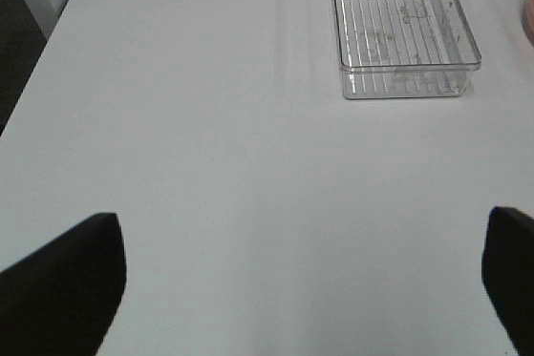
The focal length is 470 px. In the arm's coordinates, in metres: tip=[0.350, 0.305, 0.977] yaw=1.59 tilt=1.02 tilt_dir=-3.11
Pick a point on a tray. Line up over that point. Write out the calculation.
Tray: pixel (459, 17)
Going straight down, the gripper lands: below the image
Gap right in the image ~ 0.162 m
Gap up in the image ~ 0.333 m
Image right, in the arm's axes = (cos(yaw), sin(yaw)) = (cos(1.59), sin(1.59)) = (-0.019, 1.000)
Image up, in the arm's axes = (-sin(yaw), cos(yaw)) = (-1.000, -0.019)
Move = gap right * image right + gap up * image up = 0.162 * (-0.019, 1.000) + 0.333 * (-1.000, -0.019) = (-0.336, 0.156) m
New position = tip + move = (0.350, 0.305) + (-0.336, 0.156) = (0.014, 0.461) m
Distance to move = sqrt((-0.336)**2 + 0.156**2) = 0.370 m
Lined up to begin with (within 0.02 m)? 0.370 >= 0.02, so no
